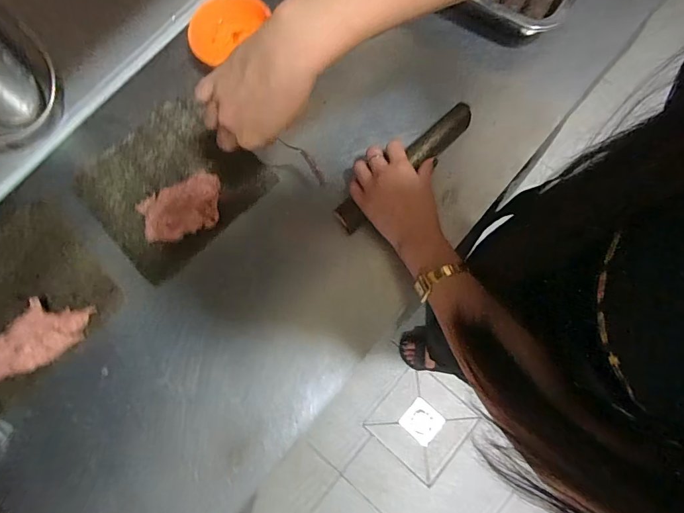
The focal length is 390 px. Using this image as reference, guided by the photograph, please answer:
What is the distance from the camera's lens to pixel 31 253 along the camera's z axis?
468mm

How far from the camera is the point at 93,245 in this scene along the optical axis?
1.553ft

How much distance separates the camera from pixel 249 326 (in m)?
0.455

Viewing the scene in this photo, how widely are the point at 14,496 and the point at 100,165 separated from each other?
1.272ft

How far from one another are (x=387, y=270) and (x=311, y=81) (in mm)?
269

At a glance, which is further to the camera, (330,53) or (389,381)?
(389,381)

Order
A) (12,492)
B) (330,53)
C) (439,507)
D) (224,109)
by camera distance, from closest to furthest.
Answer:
(330,53)
(224,109)
(12,492)
(439,507)

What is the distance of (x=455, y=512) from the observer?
1.123 m

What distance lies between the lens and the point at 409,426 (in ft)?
3.852

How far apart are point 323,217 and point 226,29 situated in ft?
0.940

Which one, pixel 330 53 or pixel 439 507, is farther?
pixel 439 507

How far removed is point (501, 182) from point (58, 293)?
0.556 m

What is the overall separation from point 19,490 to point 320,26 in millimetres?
539

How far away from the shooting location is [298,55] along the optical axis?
0.880 feet

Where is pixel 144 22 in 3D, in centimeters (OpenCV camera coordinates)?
(-31.3, -37.0, 61.0)

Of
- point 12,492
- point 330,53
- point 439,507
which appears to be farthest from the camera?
point 439,507

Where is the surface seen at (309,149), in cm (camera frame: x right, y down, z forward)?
(-4.1, -13.5, 49.2)

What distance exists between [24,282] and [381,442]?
38.99 inches

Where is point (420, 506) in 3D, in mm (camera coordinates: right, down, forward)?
(222, 706, 1116)

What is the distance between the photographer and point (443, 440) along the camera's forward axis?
116.3 centimetres

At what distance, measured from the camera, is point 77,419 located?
16.75 inches

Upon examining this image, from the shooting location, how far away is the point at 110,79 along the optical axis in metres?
0.538
